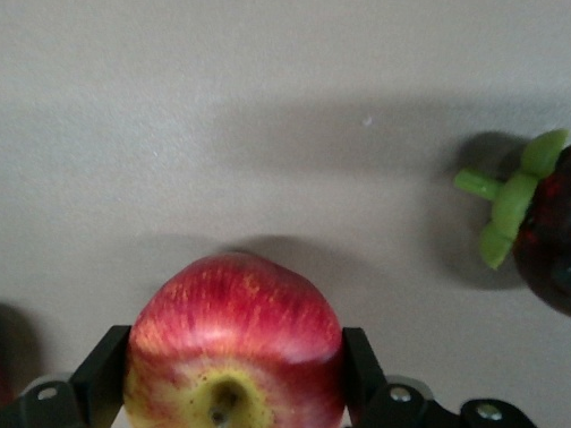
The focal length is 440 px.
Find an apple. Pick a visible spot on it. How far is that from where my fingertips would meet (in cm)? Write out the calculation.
Where the fingertips would meet: at (236, 358), depth ≈ 16.4 cm
Apple: at (233, 368), depth ≈ 12.6 cm
Ahead = object depth − fingertip depth = 12.6 − 16.4 = -3.8 cm
Right of the fingertips ≈ 0.2 cm
Down from the fingertips ≈ -1.1 cm
Straight-line distance = √(ahead² + right² + down²) = √((-3.8)² + 0.2² + (-1.1)²) = 4.0 cm
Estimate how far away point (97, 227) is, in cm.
19.4
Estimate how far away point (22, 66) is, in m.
0.189
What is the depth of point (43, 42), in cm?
18.6
